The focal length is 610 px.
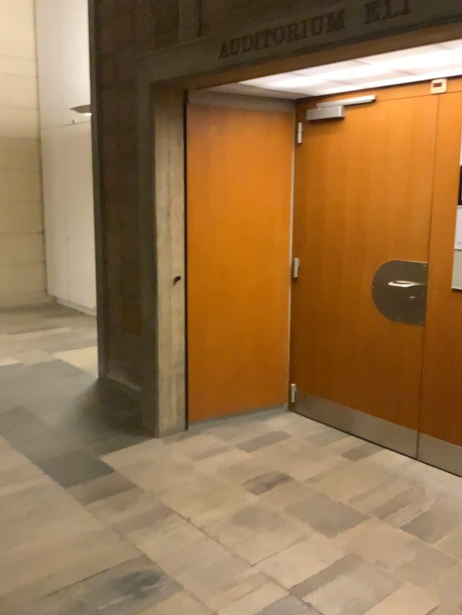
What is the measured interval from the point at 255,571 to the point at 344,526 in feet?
1.77

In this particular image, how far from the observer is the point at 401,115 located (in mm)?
3333

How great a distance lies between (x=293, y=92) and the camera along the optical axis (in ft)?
11.7

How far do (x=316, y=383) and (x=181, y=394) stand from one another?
0.91 m

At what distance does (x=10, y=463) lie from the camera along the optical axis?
132 inches

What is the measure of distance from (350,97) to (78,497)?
2.67m

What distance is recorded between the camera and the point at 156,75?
10.7ft

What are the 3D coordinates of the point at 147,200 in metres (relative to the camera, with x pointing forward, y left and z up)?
(3.61, 0.50, 0.64)

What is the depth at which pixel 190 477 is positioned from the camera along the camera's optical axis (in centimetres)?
325

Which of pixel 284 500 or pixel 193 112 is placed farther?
pixel 193 112

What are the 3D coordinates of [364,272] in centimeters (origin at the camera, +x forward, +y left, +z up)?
(367, -81, 21)

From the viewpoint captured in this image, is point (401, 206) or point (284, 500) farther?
point (401, 206)

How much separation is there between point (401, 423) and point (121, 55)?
3073 mm

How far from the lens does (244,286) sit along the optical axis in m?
3.98

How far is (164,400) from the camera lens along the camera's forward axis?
3807 millimetres

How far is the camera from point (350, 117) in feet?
11.9

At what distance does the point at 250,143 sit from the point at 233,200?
382 mm

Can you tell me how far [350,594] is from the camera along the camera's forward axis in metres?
2.35

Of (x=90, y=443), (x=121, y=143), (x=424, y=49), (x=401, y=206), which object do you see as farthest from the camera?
(x=121, y=143)

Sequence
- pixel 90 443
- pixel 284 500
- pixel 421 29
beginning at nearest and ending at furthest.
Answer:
1. pixel 421 29
2. pixel 284 500
3. pixel 90 443

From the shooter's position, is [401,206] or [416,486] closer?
[416,486]

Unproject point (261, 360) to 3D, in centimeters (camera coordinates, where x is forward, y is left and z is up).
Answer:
(417, -21, -36)

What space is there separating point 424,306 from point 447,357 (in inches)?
12.0
